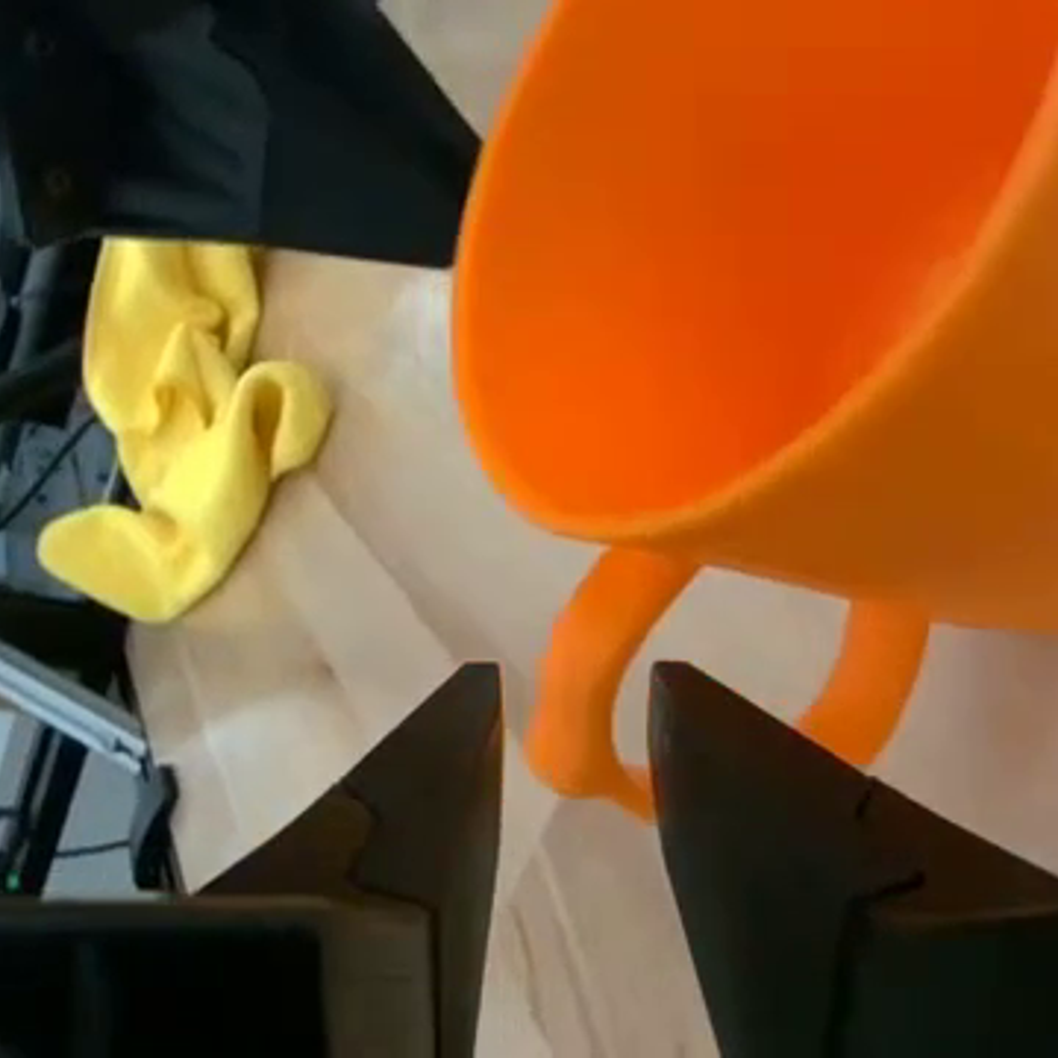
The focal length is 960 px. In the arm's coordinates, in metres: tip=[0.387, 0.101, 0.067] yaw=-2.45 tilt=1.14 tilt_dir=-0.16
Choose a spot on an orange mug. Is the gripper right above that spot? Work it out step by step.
Orange mug: pixel (985, 407)
Where the gripper would land: (987, 763)
Gap right in the picture: about 0.048 m
Gap up in the picture: about 0.016 m
Picture right, in the arm's axes = (cos(yaw), sin(yaw)) = (cos(-2.45), sin(-2.45)) = (-0.770, -0.638)
Picture up, in the arm's axes = (-sin(yaw), cos(yaw)) = (0.638, -0.770)
Move = gap right * picture right + gap up * picture up = 0.048 * (-0.770, -0.638) + 0.016 * (0.638, -0.770) = (-0.027, -0.043) m
New position = tip + move = (0.387, 0.101) + (-0.027, -0.043) = (0.360, 0.058) m
Distance to move = sqrt((-0.027)^2 + (-0.043)^2) = 0.051 m
Lined up (within 0.02 m)? 0.051 >= 0.02, so no
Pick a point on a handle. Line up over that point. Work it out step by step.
Handle: pixel (633, 586)
Where the gripper would land: (987, 763)
Gap right in the picture: about -0.002 m
Gap up in the picture: about 0.016 m
Picture right, in the arm's axes = (cos(yaw), sin(yaw)) = (cos(-2.45), sin(-2.45)) = (-0.770, -0.638)
Picture up, in the arm's axes = (-sin(yaw), cos(yaw)) = (0.638, -0.770)
Move = gap right * picture right + gap up * picture up = -0.002 * (-0.770, -0.638) + 0.016 * (0.638, -0.770) = (0.012, -0.011) m
New position = tip + move = (0.387, 0.101) + (0.012, -0.011) = (0.399, 0.090) m
Distance to move = sqrt(0.012^2 + (-0.011)^2) = 0.016 m
Already lined up (within 0.02 m)? 0.016 < 0.02, so yes
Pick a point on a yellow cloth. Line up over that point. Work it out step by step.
Yellow cloth: pixel (216, 421)
Where the gripper would land: (987, 763)
Gap right in the picture: about -0.318 m
Gap up in the picture: about 0.196 m
Picture right, in the arm's axes = (cos(yaw), sin(yaw)) = (cos(-2.45), sin(-2.45)) = (-0.770, -0.638)
Picture up, in the arm's axes = (-sin(yaw), cos(yaw)) = (0.638, -0.770)
Move = gap right * picture right + gap up * picture up = -0.318 * (-0.770, -0.638) + 0.196 * (0.638, -0.770) = (0.370, 0.052) m
New position = tip + move = (0.387, 0.101) + (0.370, 0.052) = (0.757, 0.153) m
Distance to move = sqrt(0.370^2 + 0.052^2) = 0.374 m
Already lined up (within 0.02 m)? 0.374 >= 0.02, so no
